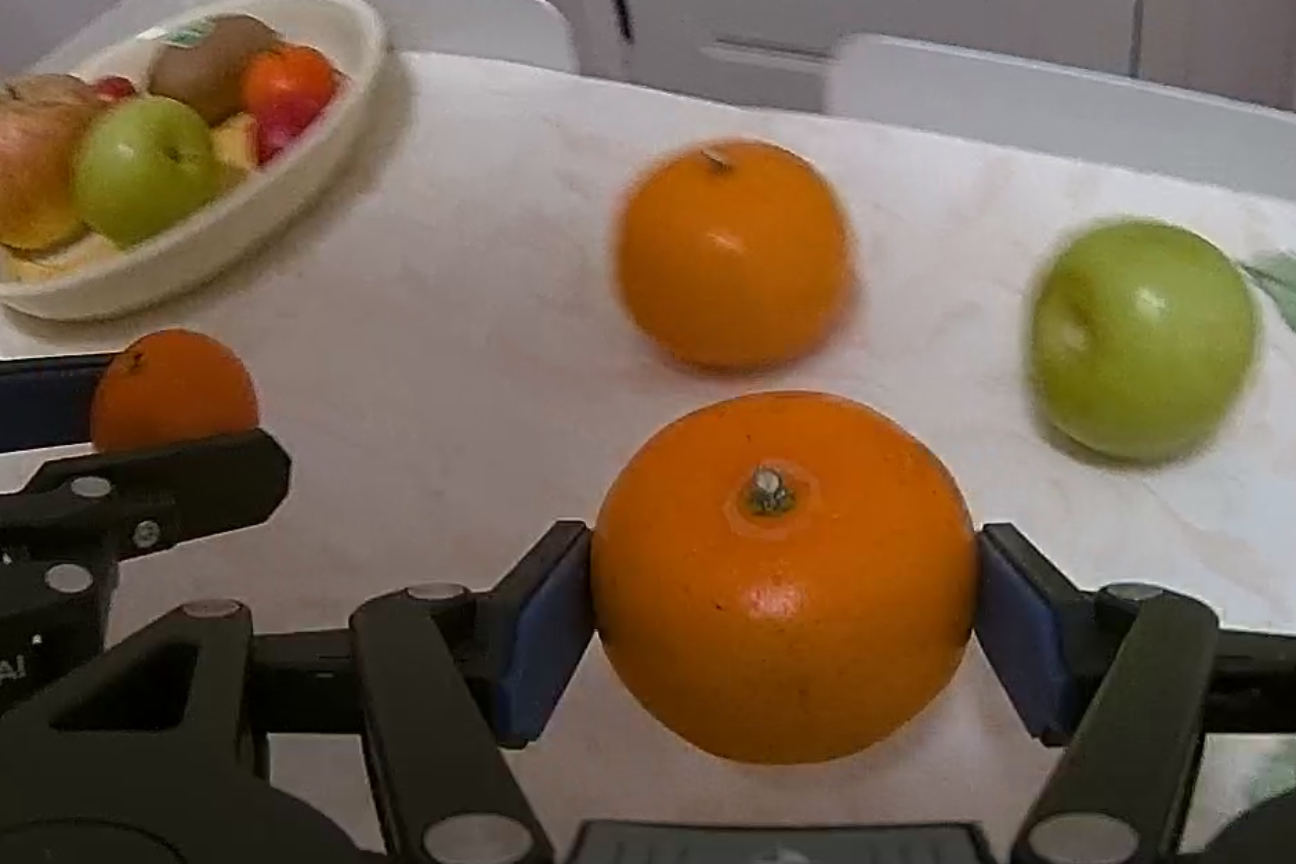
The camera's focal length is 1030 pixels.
is the big orange at column 781, row 549 thinner than 3 centimetres across
no
how far the white bowl at column 336, row 25 from the big orange at column 781, row 549
Use centimeters. Number only.
35.5
Kindly provide the distance between the kiwi at column 206, row 57 and the green fruit at column 1143, row 313. Use centimeters. Number only.
35.7
